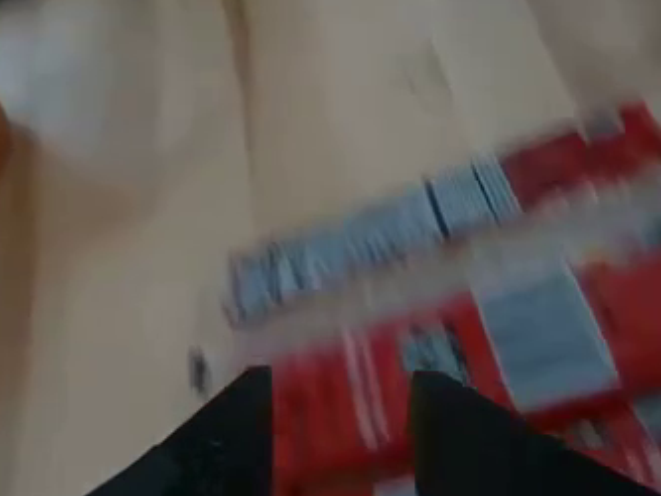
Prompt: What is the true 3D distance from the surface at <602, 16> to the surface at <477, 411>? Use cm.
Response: ~24.8 centimetres

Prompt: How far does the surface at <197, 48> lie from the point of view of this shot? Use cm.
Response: ~36.4 centimetres

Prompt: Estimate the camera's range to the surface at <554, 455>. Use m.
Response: ~0.073 metres

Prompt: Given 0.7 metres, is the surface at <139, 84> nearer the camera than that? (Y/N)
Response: Y

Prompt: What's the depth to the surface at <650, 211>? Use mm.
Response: ~198 millimetres

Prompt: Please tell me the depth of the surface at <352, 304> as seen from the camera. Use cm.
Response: ~21.9 centimetres

